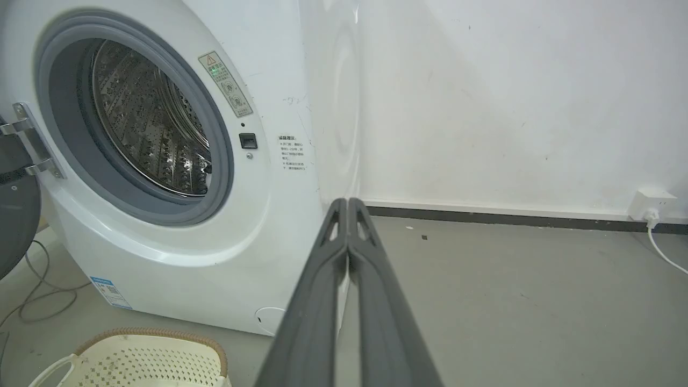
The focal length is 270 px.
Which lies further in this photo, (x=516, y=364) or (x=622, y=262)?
(x=622, y=262)

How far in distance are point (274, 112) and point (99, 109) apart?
439 millimetres

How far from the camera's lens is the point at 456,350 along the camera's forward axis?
573 millimetres

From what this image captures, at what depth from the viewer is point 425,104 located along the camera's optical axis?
76.8cm

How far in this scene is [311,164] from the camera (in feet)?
1.124

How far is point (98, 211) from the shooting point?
51.0 cm

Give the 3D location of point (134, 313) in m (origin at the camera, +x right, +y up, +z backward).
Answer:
(-0.560, -0.327, -0.693)

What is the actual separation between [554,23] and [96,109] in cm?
103.7

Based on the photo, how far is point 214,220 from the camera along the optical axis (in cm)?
46.0

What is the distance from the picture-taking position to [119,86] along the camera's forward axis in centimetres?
54.0

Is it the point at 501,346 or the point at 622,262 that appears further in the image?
the point at 622,262

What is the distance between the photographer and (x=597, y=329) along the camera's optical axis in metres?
0.581

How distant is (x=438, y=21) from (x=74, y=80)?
2.557ft

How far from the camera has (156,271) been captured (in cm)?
54.1

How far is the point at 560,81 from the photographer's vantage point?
0.678 m

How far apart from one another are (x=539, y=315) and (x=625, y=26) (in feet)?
2.412

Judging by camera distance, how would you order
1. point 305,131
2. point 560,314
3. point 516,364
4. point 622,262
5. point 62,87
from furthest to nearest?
point 622,262, point 560,314, point 516,364, point 62,87, point 305,131

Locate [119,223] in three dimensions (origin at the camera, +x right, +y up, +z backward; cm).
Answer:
(-44.5, -6.3, -51.7)

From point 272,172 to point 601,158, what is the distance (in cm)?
95.8

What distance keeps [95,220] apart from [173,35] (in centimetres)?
43.9

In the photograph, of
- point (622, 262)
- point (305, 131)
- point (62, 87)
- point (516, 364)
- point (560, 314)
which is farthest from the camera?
point (622, 262)

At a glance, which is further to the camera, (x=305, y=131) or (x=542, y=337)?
(x=542, y=337)

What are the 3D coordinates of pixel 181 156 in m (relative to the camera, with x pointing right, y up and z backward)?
(-0.419, 0.093, -0.685)
